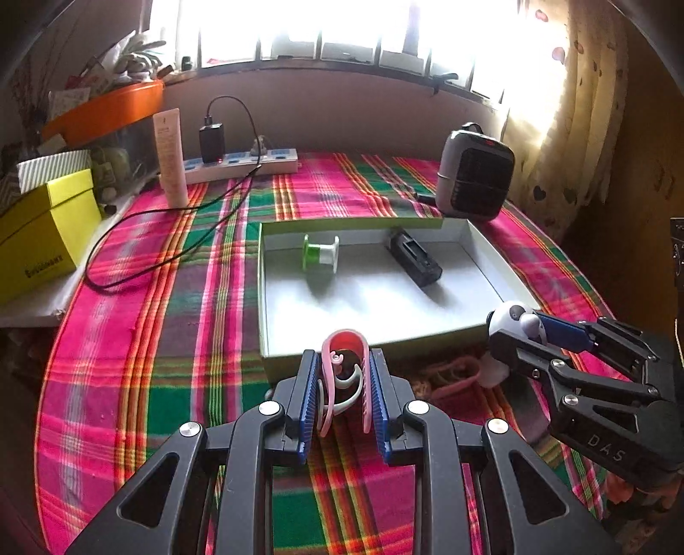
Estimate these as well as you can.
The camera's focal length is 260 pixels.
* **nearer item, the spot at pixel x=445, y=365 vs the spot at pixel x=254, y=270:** The spot at pixel x=445, y=365
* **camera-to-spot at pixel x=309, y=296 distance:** 22.5 cm
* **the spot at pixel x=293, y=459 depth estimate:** 6.4 cm
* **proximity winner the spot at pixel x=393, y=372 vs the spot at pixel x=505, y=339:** The spot at pixel x=505, y=339
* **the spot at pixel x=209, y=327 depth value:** 19.3 cm
